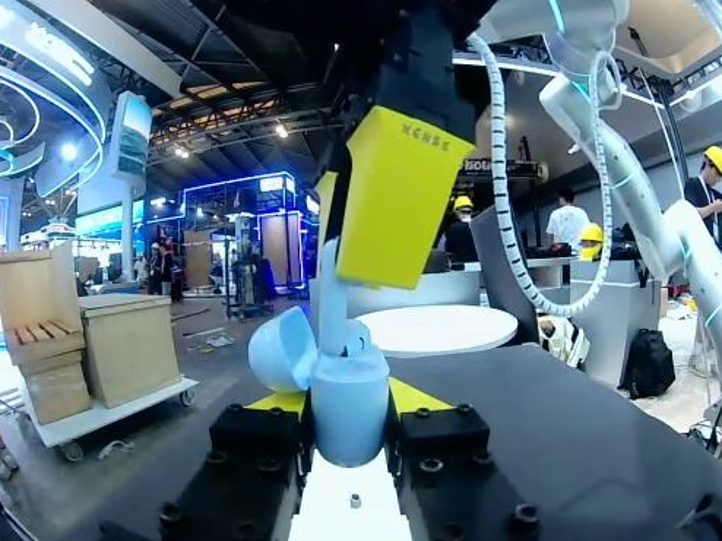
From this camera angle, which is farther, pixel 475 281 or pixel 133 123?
pixel 133 123

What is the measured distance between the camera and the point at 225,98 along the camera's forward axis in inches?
192.35

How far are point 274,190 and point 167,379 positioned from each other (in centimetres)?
520.3

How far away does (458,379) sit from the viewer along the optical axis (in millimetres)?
538

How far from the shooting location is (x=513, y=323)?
98.2 centimetres

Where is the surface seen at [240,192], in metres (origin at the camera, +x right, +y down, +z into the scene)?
(-2.492, -1.620, 5.899)

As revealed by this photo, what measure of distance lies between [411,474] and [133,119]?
3.98m

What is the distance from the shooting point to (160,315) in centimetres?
125.8

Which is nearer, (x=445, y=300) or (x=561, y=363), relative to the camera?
(x=561, y=363)

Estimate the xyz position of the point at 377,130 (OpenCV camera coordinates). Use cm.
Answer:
(0.4, -2.9, 6.0)

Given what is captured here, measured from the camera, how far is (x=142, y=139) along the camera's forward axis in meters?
2.75

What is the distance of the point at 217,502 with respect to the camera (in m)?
0.05

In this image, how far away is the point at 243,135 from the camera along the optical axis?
221.54 inches

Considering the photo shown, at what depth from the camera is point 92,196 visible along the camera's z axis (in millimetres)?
3259

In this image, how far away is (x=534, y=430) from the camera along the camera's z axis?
1.044 ft

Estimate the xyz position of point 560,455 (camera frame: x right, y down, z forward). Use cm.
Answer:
(23.2, 21.4, 25.2)

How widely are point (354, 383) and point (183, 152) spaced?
6.99m

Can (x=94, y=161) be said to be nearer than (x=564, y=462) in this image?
No

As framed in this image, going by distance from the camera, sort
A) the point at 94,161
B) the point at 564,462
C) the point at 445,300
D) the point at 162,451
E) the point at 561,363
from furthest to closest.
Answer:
the point at 94,161, the point at 445,300, the point at 561,363, the point at 162,451, the point at 564,462

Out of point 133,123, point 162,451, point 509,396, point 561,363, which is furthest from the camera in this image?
point 133,123

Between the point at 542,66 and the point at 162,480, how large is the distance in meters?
4.54

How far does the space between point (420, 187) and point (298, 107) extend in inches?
239.90

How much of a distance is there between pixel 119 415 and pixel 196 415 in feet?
3.33
